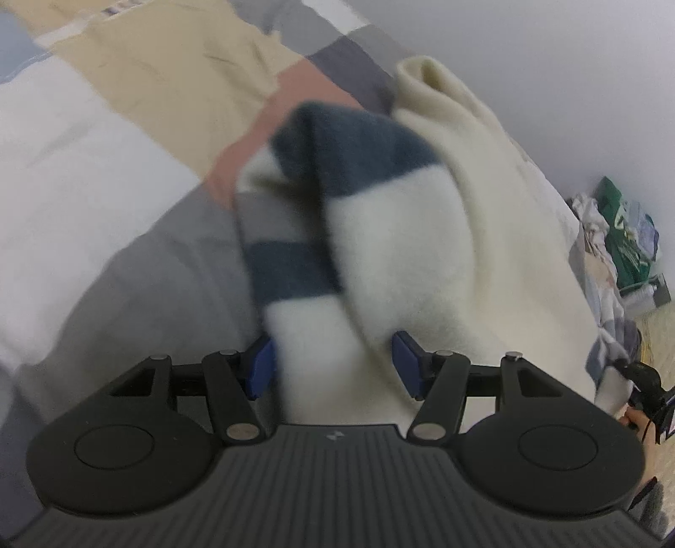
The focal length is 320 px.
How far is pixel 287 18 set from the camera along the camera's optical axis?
0.993 feet

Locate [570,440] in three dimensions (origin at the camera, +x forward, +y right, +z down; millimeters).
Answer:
(45, 51, 37)

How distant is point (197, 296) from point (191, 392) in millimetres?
57

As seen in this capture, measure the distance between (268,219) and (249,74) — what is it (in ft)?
0.467

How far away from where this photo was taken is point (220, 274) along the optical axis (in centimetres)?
14.9

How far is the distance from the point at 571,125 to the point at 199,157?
3.996ft

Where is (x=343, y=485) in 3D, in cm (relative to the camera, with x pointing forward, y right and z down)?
(4.5, 0.2, 3.8)

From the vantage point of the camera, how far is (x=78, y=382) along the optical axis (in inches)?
3.59

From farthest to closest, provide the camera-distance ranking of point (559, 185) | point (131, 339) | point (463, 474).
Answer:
point (559, 185) → point (131, 339) → point (463, 474)

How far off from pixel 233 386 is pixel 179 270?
3.20 inches

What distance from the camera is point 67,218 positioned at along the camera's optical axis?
4.37 inches

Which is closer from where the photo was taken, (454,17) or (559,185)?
(454,17)

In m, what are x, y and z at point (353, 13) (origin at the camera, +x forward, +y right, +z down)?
(0.449, 0.036, -0.480)

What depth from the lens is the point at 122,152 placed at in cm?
14.0

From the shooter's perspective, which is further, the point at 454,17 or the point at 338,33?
the point at 454,17

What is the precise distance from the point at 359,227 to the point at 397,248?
0.87 inches

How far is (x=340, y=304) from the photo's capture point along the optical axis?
0.501 ft

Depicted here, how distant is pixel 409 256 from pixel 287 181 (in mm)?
79

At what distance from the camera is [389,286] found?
0.150m

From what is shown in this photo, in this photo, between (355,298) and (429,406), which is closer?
(429,406)

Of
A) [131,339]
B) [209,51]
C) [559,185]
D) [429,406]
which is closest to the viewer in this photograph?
[429,406]

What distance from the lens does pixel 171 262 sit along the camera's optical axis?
137 mm

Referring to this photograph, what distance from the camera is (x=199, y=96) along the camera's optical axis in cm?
18.3
